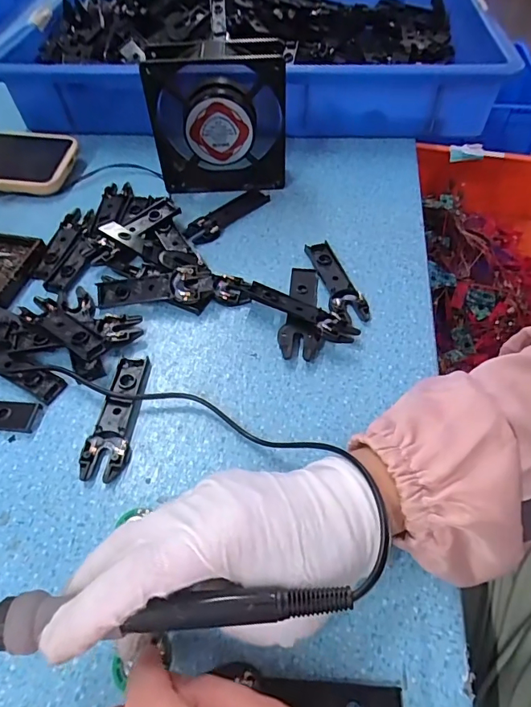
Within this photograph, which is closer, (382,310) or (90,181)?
(382,310)

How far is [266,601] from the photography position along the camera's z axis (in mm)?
189

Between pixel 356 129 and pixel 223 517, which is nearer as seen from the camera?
pixel 223 517

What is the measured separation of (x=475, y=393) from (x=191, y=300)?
210mm

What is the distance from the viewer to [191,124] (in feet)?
1.332

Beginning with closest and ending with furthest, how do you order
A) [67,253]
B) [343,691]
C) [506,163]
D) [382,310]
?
[343,691] → [382,310] → [67,253] → [506,163]

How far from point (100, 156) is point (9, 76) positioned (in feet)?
0.370

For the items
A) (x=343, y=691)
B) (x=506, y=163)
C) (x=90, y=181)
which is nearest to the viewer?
(x=343, y=691)

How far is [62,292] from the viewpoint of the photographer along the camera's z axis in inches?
14.83

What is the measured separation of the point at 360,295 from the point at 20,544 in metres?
0.284

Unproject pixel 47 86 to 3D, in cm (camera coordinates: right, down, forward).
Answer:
(-23.1, -28.3, 48.7)

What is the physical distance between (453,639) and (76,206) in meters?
0.455

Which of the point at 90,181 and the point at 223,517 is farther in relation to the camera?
the point at 90,181

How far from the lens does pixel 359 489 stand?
22.6 cm

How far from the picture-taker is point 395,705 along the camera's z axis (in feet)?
0.696

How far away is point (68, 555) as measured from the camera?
25.6 cm

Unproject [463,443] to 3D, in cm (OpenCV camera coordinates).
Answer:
(9.8, 4.4, 22.8)

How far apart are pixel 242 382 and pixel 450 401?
0.136 m

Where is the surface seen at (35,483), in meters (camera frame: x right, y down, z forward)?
(-0.141, 0.080, 0.282)

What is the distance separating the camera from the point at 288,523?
0.203 m

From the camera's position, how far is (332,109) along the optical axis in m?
0.493

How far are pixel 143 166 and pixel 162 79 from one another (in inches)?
4.82

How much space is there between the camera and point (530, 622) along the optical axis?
0.998 ft
